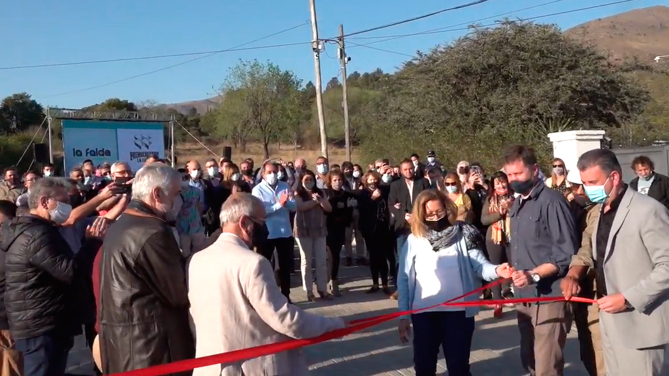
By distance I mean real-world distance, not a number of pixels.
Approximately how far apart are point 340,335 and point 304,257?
5.69m

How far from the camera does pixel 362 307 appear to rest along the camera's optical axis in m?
9.09

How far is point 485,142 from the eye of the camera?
19766 mm

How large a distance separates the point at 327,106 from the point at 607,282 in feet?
194

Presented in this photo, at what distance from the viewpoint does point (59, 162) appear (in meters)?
28.4

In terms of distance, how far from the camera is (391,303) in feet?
30.5

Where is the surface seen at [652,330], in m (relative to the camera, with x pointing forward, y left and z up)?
(3.85, -1.86, -0.83)

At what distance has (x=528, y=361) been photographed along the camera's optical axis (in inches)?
208

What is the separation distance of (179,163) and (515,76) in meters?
22.3

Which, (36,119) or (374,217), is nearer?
(374,217)

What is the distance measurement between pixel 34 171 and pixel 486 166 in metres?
11.2

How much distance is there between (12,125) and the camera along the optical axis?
4459cm

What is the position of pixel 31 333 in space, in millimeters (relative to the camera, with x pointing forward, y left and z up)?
(4438, 2033, -980)

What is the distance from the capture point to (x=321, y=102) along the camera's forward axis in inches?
925

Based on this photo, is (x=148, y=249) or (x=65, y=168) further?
(x=65, y=168)

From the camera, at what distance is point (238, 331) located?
3.26m

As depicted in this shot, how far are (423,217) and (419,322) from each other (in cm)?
76

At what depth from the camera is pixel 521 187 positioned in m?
4.86

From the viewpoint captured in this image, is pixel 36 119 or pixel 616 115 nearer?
pixel 616 115

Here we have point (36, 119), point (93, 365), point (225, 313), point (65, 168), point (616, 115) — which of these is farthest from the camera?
point (36, 119)

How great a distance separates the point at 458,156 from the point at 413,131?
784 centimetres

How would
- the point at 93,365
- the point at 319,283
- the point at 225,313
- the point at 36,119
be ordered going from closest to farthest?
the point at 225,313, the point at 93,365, the point at 319,283, the point at 36,119

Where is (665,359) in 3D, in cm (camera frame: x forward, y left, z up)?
(631, -316, -164)
